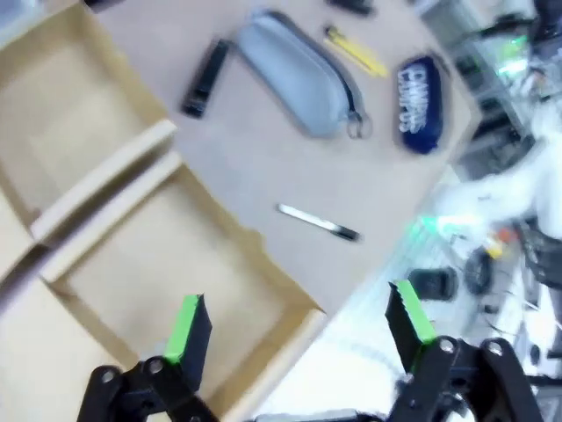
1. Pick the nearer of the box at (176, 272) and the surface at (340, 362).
The box at (176, 272).
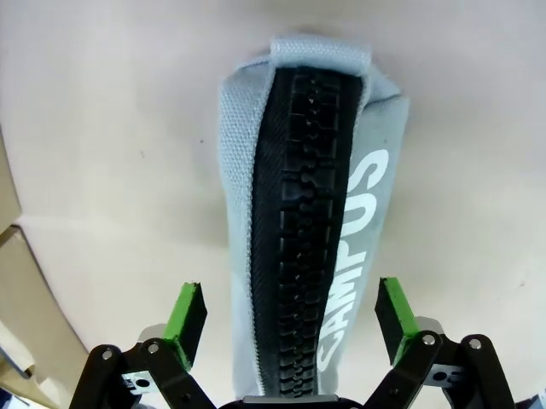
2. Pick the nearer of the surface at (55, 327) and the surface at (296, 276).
The surface at (296, 276).
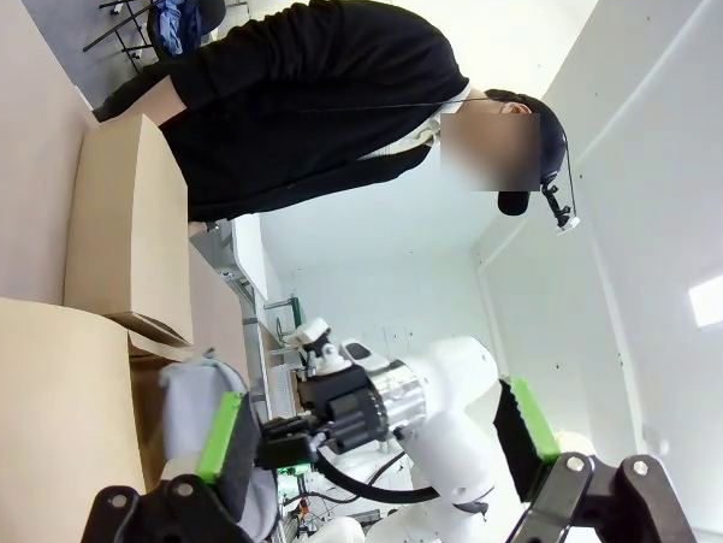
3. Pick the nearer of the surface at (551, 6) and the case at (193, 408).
The case at (193, 408).
